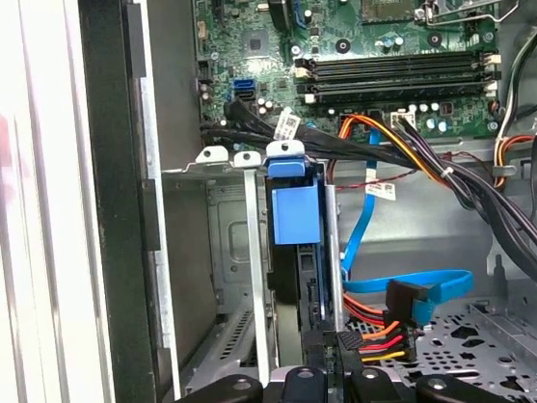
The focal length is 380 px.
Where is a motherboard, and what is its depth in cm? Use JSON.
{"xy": [320, 42], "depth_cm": 31.3}
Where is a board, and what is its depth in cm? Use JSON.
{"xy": [243, 47], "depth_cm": 31.3}
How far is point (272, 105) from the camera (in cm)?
30.6
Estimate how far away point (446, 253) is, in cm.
33.6
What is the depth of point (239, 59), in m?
0.31
